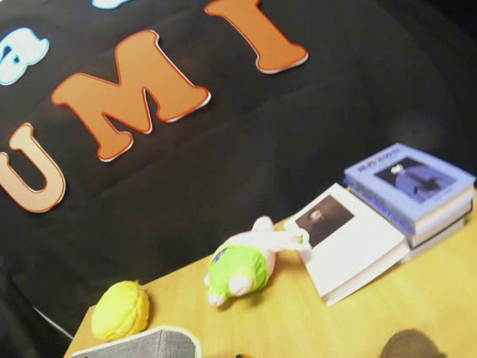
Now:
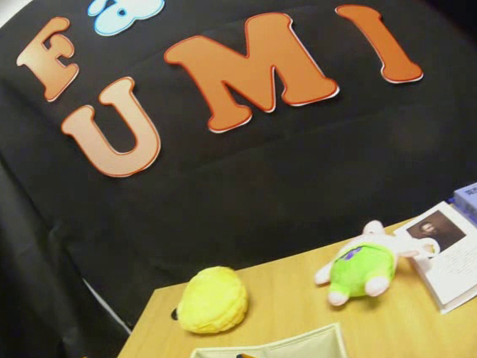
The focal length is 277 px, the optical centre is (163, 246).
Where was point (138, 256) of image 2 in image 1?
[72, 278]
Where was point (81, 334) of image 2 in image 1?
[38, 354]
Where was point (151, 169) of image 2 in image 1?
[63, 202]
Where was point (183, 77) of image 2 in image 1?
[70, 115]
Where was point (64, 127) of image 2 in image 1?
out of view
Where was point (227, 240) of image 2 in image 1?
[145, 254]
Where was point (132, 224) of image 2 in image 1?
[59, 251]
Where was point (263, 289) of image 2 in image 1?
[168, 296]
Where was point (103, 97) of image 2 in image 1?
[12, 143]
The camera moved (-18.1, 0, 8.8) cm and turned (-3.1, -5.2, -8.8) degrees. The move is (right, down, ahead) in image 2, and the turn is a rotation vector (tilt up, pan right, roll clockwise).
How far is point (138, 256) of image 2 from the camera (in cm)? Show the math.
In image 1: (72, 278)
Lens distortion: too large to triangulate
Depth ~ 97.4 cm
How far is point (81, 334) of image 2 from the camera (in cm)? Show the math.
In image 1: (38, 354)
Lens distortion: too large to triangulate
Depth ~ 95.4 cm
